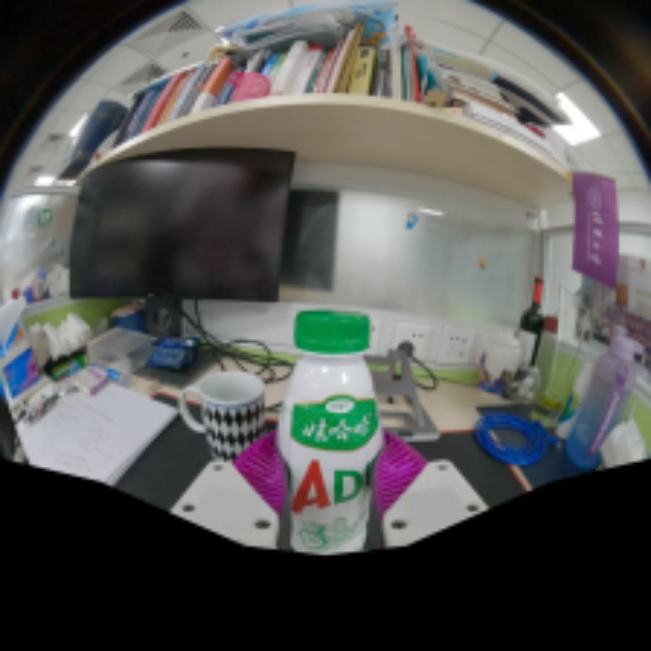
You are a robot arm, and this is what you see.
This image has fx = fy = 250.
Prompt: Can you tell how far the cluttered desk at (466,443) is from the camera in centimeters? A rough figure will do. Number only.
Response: 32

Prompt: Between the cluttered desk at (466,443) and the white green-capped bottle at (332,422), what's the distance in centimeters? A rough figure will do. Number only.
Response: 35

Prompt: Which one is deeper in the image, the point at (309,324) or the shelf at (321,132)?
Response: shelf at (321,132)

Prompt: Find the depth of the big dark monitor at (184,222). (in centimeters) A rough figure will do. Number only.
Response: 42

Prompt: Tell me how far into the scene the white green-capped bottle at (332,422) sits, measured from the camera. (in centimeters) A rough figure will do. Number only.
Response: 10

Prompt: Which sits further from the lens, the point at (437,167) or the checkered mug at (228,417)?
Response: point at (437,167)

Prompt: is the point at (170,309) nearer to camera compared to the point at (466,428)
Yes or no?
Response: no

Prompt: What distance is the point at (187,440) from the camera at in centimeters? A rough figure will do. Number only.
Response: 28

